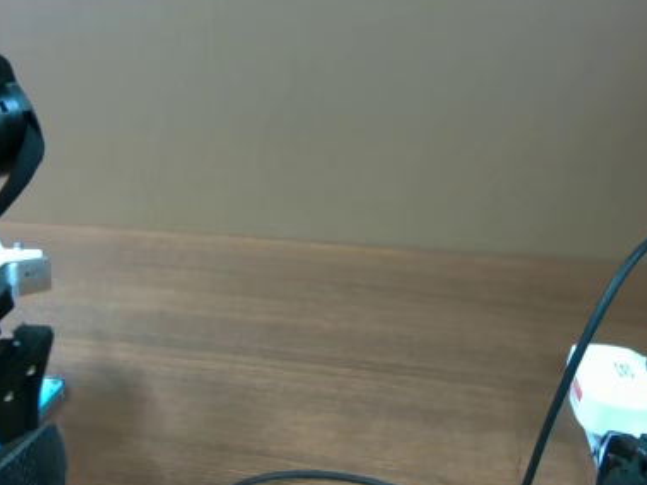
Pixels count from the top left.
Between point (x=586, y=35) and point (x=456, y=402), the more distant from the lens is point (x=586, y=35).
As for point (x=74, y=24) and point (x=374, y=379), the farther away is point (x=74, y=24).
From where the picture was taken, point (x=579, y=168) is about 57.8cm away.
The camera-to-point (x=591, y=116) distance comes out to 55.6cm.
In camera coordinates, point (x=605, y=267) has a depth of 59.5cm.
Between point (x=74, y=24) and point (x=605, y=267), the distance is 63.0cm.
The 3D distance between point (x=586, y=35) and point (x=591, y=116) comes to 8.0cm.
